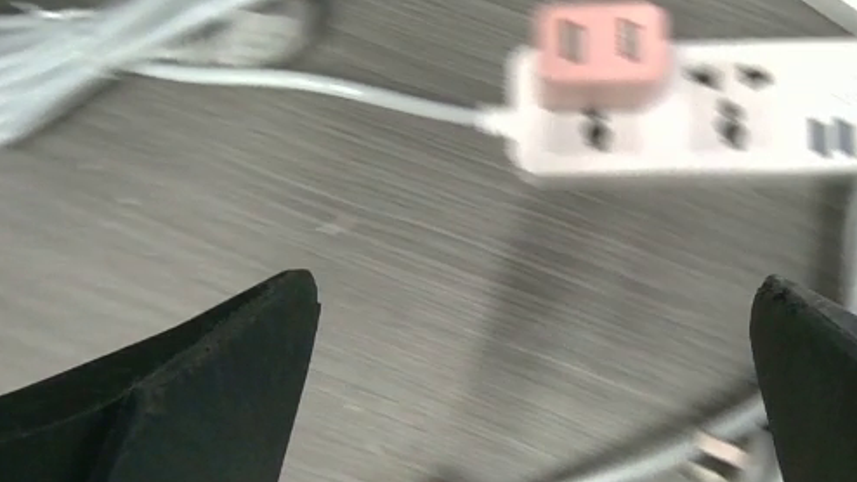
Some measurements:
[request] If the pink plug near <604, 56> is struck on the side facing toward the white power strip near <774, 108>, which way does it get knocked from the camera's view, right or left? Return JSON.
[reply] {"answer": "left"}
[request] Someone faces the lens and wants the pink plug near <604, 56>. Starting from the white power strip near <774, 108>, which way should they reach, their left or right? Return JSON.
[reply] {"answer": "right"}
